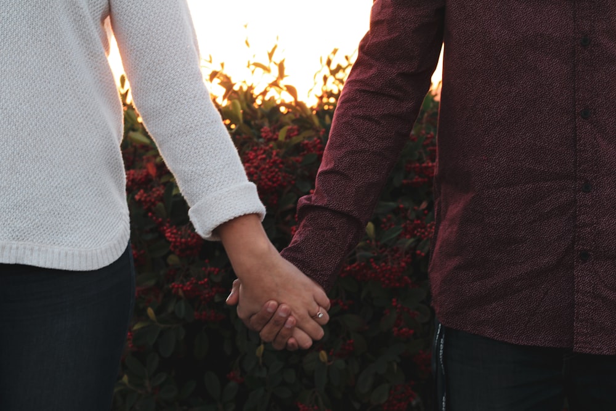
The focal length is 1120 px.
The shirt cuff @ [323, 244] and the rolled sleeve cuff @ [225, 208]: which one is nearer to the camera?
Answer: Of the two, the shirt cuff @ [323, 244] and the rolled sleeve cuff @ [225, 208], the one nearest the camera is the rolled sleeve cuff.
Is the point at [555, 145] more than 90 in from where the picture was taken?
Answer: no
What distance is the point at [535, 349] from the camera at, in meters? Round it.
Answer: The camera is separated from the point at [535, 349] by 1.54 m.
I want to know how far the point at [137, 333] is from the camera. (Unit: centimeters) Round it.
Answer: The point at [137, 333] lies at roughly 225 cm from the camera.
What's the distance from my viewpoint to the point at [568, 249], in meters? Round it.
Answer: The camera is separated from the point at [568, 249] by 1.51 m.
